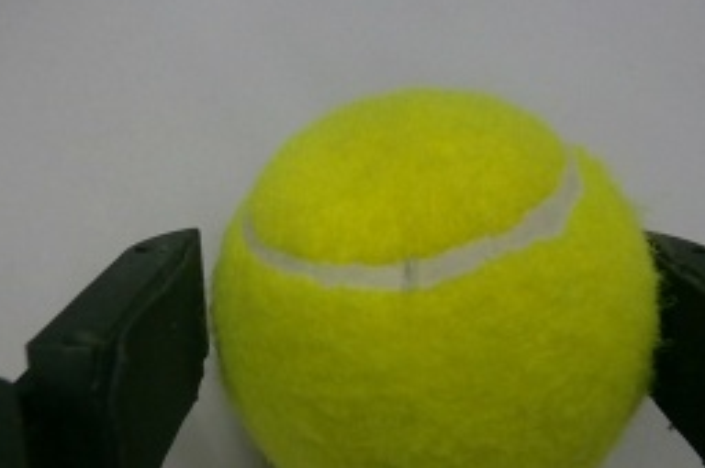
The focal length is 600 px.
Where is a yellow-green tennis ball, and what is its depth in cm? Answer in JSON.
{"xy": [433, 279], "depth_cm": 6.4}
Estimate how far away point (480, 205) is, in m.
0.066
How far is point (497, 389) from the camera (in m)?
0.063
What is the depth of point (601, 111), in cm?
15.8
